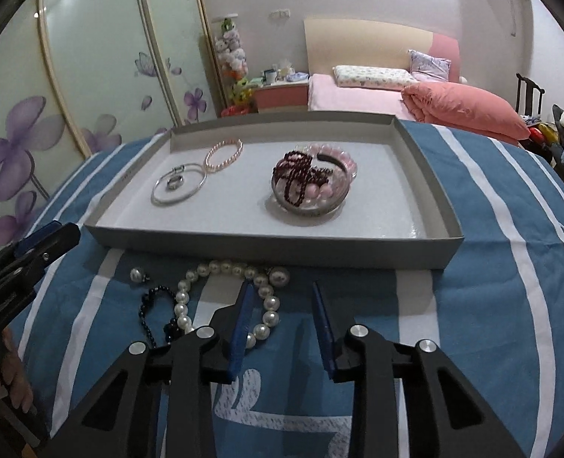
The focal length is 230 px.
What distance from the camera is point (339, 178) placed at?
188 mm

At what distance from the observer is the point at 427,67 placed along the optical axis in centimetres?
130.9

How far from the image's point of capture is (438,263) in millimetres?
127

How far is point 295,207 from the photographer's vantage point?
7.07 inches

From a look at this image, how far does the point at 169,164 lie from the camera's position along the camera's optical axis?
0.933ft

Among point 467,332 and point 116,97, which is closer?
point 467,332

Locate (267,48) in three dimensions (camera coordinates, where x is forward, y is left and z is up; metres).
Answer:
(1.603, 0.127, 1.614)

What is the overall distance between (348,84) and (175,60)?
1.257m

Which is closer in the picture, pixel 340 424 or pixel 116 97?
pixel 340 424

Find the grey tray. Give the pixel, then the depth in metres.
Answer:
(268, 245), 0.136 metres

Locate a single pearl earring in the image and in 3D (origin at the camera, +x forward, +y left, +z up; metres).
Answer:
(137, 275), at (0.155, 0.115, -0.037)

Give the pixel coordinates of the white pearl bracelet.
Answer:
(223,298)

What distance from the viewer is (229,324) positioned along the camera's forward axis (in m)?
0.082

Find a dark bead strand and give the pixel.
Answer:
(152,309)

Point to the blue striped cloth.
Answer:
[489, 286]

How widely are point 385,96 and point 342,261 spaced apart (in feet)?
5.082

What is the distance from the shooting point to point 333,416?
0.088m

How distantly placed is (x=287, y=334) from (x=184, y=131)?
310 mm

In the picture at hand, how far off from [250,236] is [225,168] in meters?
0.147

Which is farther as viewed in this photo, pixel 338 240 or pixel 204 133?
pixel 204 133

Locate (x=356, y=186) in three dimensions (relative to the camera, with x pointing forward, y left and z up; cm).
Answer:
(20.2, -6.8, 3.9)

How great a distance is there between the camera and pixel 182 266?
0.165 metres
